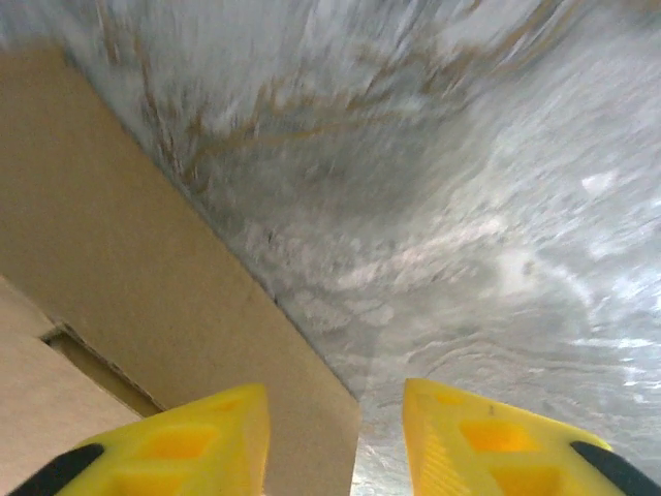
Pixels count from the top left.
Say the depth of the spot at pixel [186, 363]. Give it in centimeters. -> 10.2
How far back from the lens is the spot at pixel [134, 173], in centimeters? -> 10.6
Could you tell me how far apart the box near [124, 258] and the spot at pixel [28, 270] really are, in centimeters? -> 2.2
